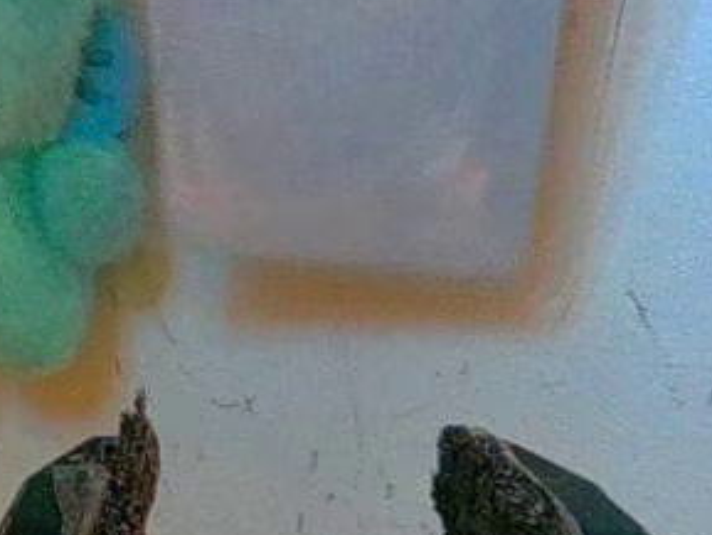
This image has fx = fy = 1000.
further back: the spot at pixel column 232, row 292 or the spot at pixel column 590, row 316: the spot at pixel column 232, row 292
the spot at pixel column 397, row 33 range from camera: 142 mm
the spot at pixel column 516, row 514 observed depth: 91 mm
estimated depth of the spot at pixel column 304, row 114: 152 mm
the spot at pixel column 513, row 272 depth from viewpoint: 148 mm
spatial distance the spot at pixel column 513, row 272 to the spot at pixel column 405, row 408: 30 mm
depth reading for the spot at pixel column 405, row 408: 162 mm
